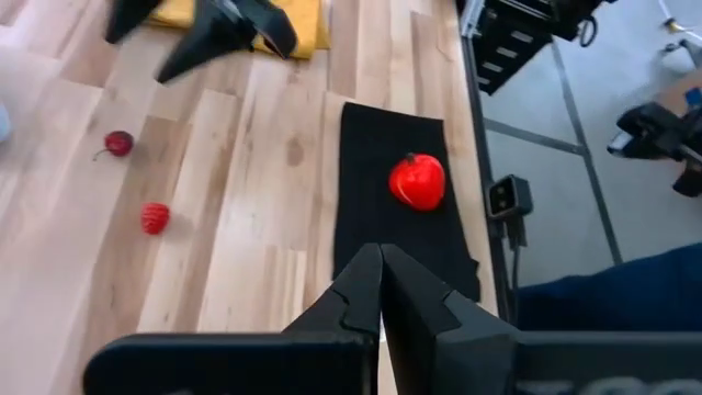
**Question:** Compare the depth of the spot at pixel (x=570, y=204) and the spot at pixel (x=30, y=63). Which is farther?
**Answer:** spot at pixel (x=570, y=204)

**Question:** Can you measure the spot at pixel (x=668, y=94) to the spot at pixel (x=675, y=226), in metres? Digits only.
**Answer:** 1.12

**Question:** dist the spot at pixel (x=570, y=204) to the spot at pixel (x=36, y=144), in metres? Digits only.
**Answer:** 2.15

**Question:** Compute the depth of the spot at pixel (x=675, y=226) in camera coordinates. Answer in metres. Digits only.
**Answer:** 2.15

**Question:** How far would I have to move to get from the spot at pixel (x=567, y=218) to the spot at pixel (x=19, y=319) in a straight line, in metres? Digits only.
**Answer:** 2.09

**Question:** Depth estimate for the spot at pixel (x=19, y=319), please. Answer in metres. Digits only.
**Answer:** 0.26

